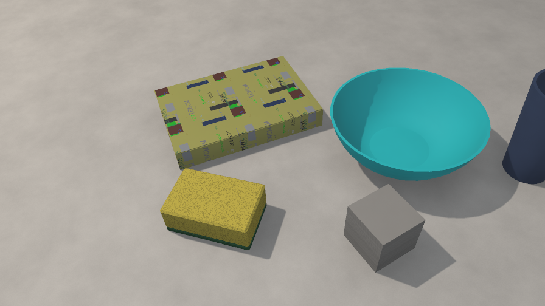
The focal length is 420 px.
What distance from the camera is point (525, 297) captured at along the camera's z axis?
0.374 m

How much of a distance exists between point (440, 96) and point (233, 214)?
29.1 centimetres

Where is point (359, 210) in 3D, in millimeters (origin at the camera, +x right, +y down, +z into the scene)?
(80, 53, 386)

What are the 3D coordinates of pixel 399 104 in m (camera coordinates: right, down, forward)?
(0.160, -0.062, 0.529)

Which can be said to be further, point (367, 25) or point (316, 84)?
point (367, 25)

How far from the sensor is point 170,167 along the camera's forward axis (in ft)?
1.636

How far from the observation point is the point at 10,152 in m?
0.528

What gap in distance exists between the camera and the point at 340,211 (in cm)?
44.5

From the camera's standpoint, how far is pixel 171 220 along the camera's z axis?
16.50 inches

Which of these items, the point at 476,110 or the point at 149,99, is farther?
the point at 149,99

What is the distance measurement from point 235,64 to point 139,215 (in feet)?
0.941

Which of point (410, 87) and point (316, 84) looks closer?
point (410, 87)

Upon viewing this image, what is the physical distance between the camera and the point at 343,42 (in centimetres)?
66.5

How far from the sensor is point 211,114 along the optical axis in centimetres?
52.0

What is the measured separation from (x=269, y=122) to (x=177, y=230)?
6.56 inches

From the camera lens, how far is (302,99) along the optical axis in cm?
53.2

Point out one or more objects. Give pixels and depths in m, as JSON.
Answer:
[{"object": "sponge", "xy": [215, 208], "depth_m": 0.412}, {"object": "block", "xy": [382, 227], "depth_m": 0.373}, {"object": "book", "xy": [236, 110], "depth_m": 0.522}, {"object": "bowl", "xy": [409, 122], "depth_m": 0.524}]

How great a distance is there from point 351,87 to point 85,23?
50.9 cm
